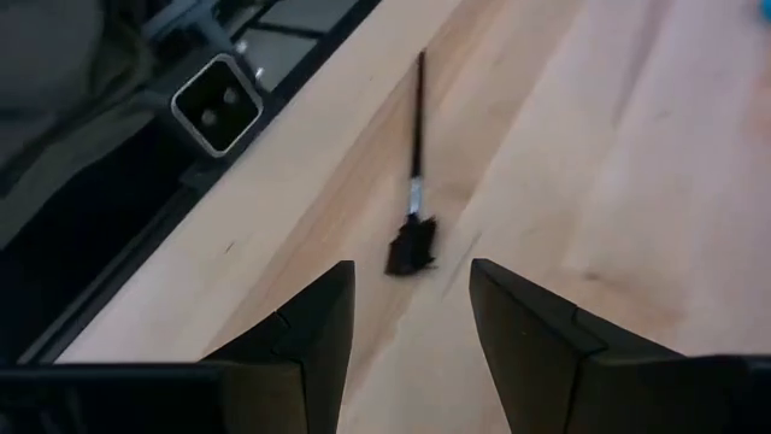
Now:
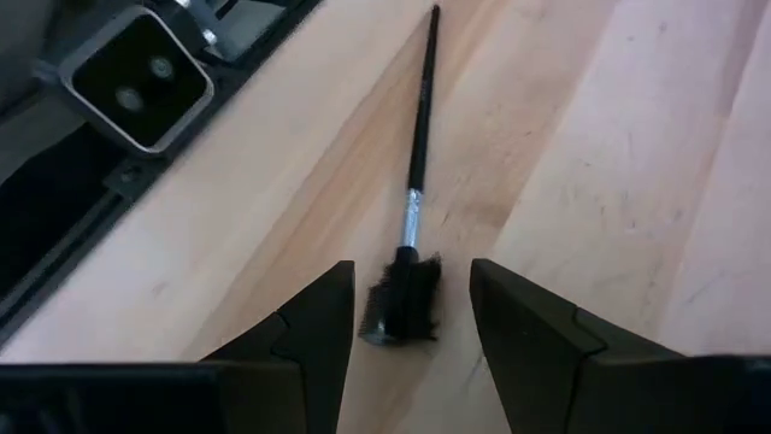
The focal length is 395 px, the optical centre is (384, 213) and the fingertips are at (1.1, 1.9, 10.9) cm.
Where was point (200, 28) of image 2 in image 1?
[252, 68]
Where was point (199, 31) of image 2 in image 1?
[251, 71]
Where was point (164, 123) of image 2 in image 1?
[231, 134]
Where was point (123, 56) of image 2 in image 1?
[206, 88]
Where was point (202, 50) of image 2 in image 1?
[255, 84]
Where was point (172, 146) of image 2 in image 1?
[234, 152]
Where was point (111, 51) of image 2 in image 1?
[198, 84]
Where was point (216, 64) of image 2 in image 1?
[262, 94]
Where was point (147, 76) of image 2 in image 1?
[221, 102]
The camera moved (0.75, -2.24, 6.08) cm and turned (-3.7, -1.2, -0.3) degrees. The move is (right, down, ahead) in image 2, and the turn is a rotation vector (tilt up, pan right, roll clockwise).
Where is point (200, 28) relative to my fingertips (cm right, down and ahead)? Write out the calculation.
Match in image 1: (252, 68)
Lens distortion: small
Corrected for the turn = (252, 68) rotated by (3.7, 1.2, 0.3) degrees = (259, 39)
Shift in x = 259 - 200 = 59 px
Pixels from centre = 259 - 384 = -125 px
Depth = (focal length · move right - pixels from centre · move ahead) / shift = (395 · 0.75 - (-125) · 6.08) / 59 = (296.25 - (-760)) / 59 = 1056.25 / 59 = 17.9 cm
Right of the camera = (x - centre x) · depth / focal length = (200 - 384) · 17.9 / 395 = -8.3 cm
Down from the camera = (y - centre y) · depth / focal length = (28 - 213) · 17.9 / 395 = -8.4 cm
Offset = (right, down, depth) - fingertips = (-8.3, -8.4, 17.9) - (1.1, 1.9, 10.9) = (-9.4, -10.3, 7.0) cm
Between the fingers? no
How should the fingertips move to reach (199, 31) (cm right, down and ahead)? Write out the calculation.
Match in image 1: (251, 71)
Lens distortion: small
Corrected for the turn = (251, 71) rotated by (3.7, 1.2, 0.3) degrees = (258, 42)
Shift in x = 258 - 199 = 59 px
Pixels from centre = 258 - 384 = -126 px
Depth = (focal length · move right - pixels from centre · move ahead) / shift = (395 · 0.75 - (-126) · 6.08) / 59 = (296.25 - (-766.08)) / 59 = 1062.33 / 59 = 18.0 cm
Right of the camera = (x - centre x) · depth / focal length = (199 - 384) · 18.0 / 395 = -8.4 cm
Down from the camera = (y - centre y) · depth / focal length = (31 - 213) · 18.0 / 395 = -8.3 cm
Offset = (right, down, depth) - fingertips = (-8.4, -8.3, 18.0) - (1.1, 1.9, 10.9) = (-9.5, -10.2, 7.1) cm
Between the fingers? no
